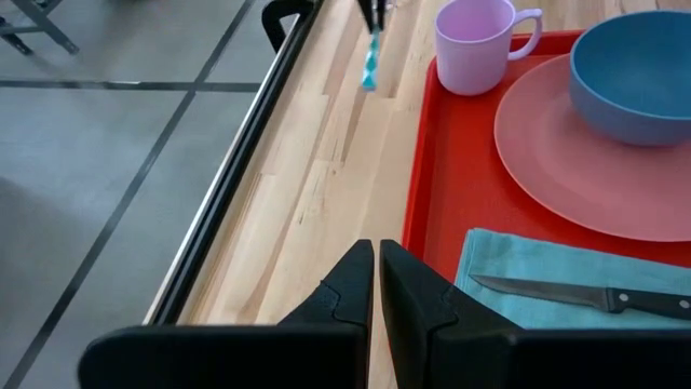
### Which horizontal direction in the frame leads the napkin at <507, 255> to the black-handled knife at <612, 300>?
right

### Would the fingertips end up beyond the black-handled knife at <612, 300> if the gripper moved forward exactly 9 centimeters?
No.

